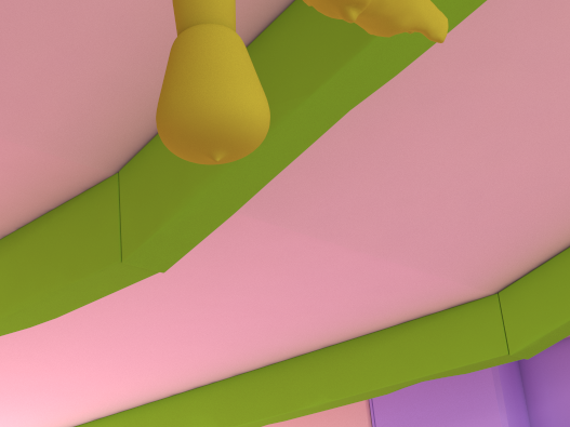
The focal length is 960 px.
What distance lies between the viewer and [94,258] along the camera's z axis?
104 inches

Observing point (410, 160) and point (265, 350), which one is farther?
point (265, 350)

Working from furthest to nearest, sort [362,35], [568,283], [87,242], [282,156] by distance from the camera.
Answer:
[568,283], [87,242], [282,156], [362,35]

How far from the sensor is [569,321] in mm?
3856

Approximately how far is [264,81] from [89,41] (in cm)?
43

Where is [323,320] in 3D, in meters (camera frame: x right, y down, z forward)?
(0.17, 0.47, 4.24)

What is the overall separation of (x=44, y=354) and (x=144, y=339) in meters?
0.47

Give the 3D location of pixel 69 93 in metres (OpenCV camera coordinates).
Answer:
(-0.53, -0.30, 2.37)

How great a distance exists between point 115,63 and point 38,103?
22cm

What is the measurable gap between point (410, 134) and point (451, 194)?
17.6 inches

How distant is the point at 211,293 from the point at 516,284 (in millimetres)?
1291

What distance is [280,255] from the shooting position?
342cm

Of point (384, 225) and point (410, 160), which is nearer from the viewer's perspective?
point (410, 160)

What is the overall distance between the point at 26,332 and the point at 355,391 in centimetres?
154

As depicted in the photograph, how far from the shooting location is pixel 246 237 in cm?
322

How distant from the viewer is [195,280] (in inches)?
141

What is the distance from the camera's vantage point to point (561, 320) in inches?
152

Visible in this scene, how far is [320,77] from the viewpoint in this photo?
7.23 feet

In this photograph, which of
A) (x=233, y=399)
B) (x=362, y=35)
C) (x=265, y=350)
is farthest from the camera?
(x=233, y=399)

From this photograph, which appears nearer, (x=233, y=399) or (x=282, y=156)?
(x=282, y=156)

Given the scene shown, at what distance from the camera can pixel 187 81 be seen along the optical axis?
817 mm

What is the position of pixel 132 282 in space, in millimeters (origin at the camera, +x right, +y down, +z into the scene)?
(-437, 198, 2731)

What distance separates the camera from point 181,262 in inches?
133
